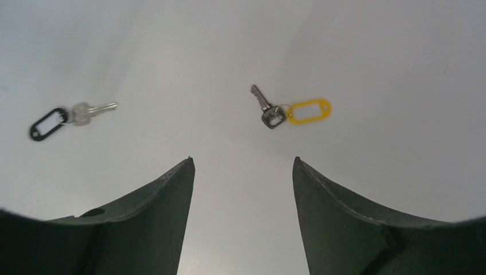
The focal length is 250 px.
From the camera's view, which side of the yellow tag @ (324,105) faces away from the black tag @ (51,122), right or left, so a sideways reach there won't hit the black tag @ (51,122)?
Right.
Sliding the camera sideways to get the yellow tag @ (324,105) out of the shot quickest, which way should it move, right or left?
Left.
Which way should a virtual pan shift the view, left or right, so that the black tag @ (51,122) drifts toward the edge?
Right.
